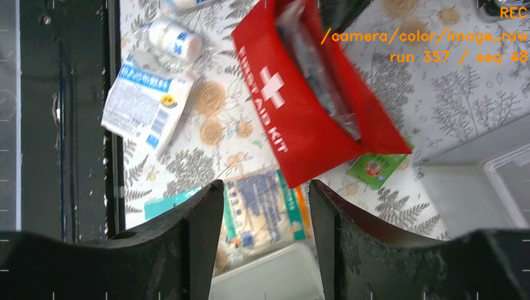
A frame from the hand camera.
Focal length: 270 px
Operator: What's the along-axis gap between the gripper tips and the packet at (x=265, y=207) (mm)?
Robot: ~63mm
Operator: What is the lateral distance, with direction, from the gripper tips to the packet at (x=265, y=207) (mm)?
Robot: 2mm to the left
